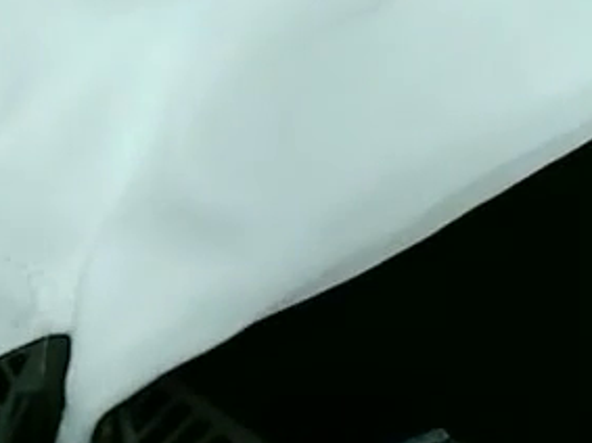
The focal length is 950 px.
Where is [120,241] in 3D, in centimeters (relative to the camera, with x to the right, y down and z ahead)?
(-2.8, 0.3, 15.2)

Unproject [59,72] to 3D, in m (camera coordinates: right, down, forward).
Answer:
(-0.037, -0.024, 0.146)

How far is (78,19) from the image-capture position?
144 millimetres

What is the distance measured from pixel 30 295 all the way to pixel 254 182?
4.2 centimetres

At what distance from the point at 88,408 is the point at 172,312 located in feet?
0.066

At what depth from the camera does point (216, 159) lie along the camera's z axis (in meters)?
0.149

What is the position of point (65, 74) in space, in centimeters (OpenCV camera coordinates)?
(-3.6, -2.3, 14.6)

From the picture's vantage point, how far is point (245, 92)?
0.148 meters

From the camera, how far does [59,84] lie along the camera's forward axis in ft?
0.480

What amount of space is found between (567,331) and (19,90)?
0.109m

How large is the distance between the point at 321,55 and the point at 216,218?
0.030 meters

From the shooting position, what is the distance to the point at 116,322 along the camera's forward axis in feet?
0.492

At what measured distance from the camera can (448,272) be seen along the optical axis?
0.168m

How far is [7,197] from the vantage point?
0.150 metres

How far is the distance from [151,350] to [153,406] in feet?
0.049

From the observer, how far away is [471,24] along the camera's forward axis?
0.154 meters

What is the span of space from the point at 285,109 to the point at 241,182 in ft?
0.044

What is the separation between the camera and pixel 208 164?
5.88 inches
